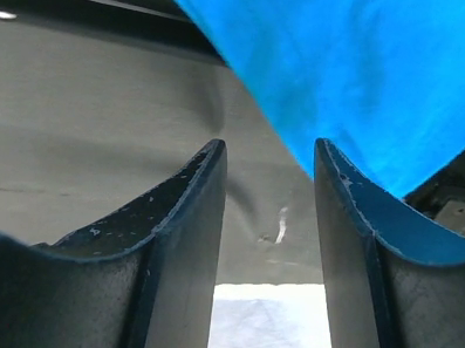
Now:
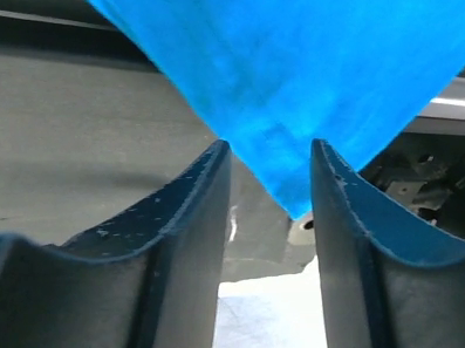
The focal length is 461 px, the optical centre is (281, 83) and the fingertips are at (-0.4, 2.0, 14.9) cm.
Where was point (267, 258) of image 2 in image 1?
[311, 263]
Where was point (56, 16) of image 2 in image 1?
[135, 4]
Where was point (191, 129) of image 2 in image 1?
[254, 126]
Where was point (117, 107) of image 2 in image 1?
[184, 96]
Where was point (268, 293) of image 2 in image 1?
[307, 299]
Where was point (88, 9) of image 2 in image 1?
out of view
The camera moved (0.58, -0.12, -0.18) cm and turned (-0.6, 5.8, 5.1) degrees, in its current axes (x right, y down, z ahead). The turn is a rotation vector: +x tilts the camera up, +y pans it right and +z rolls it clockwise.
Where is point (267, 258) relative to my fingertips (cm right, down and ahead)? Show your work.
Match in image 1: (311, 263)
Lens distortion: small
With the camera's turn undone = (311, 263) rotated by (0.6, -5.8, -5.1) degrees = (280, 256)
Shift in x = 280 - 267 = 13 px
Pixels from centre = 280 - 281 = -1 px
Depth = (focal length * move right - pixels from centre * move ahead) / shift = (461 * 0.58 - (-1) * (-0.18)) / 13 = (267.38 - 0.18) / 13 = 267.2 / 13 = 20.6 cm
Right of the camera = (x - centre x) * depth / focal length = (267 - 281) * 20.6 / 461 = -0.6 cm
Down from the camera = (y - centre y) * depth / focal length = (258 - 83) * 20.6 / 461 = 7.8 cm
From the fingertips = (right, down, depth) - fingertips = (-0.6, 7.8, 20.6) - (-0.4, 2.0, 14.9) = (-0.2, 5.8, 5.7) cm
If I closed now, would that point be between the fingertips? no
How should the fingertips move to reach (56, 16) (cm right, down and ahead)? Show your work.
Match in image 1: (135, 4)
Lens distortion: small
With the camera's turn undone = (135, 4) rotated by (0.6, -5.8, -5.1) degrees = (74, 12)
Shift in x = 74 - 56 = 18 px
Pixels from centre = 74 - 281 = -207 px
Depth = (focal length * move right - pixels from centre * move ahead) / shift = (461 * 0.58 - (-207) * (-0.18)) / 18 = (267.38 - 37.26) / 18 = 230.12 / 18 = 12.8 cm
Right of the camera = (x - centre x) * depth / focal length = (56 - 281) * 12.8 / 461 = -6.2 cm
Down from the camera = (y - centre y) * depth / focal length = (16 - 83) * 12.8 / 461 = -1.9 cm
From the fingertips = (right, down, depth) - fingertips = (-6.2, -1.9, 12.8) - (-0.4, 2.0, 14.9) = (-5.8, -3.9, -2.1) cm
If I closed now, would that point be between the fingertips? no
